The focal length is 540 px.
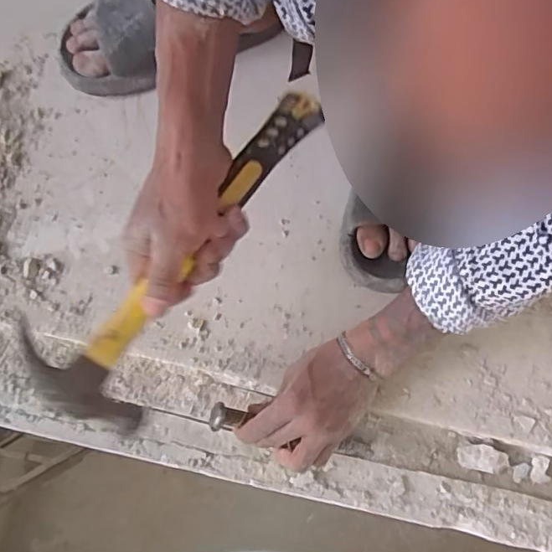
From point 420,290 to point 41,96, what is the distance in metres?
0.511

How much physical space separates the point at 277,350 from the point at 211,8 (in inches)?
12.66

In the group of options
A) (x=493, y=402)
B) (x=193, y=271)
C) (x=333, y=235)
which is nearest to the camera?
(x=193, y=271)

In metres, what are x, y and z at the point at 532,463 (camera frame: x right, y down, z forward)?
(0.284, 0.206, 0.556)

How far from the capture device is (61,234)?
0.624 meters

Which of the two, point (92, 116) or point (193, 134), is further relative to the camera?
point (92, 116)

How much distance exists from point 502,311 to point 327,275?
21.6cm

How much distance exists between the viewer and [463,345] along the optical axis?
0.543m

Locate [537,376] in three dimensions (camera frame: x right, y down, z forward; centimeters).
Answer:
(27.5, 10.5, 52.9)

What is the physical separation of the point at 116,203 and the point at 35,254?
0.102 metres

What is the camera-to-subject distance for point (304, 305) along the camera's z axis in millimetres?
572

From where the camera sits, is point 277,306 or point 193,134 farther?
point 277,306

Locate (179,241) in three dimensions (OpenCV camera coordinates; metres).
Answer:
(-0.068, -0.025, 0.405)

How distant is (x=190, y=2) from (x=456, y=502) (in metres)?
0.517

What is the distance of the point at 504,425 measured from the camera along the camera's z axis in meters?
0.518

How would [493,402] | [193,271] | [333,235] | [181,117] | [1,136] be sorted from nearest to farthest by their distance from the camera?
[181,117]
[193,271]
[493,402]
[333,235]
[1,136]

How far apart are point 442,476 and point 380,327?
205mm

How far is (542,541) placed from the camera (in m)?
0.516

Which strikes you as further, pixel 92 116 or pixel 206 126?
pixel 92 116

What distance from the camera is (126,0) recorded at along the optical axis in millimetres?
603

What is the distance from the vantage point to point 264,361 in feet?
1.840

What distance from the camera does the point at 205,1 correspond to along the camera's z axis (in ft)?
1.246

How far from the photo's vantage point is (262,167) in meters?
0.444
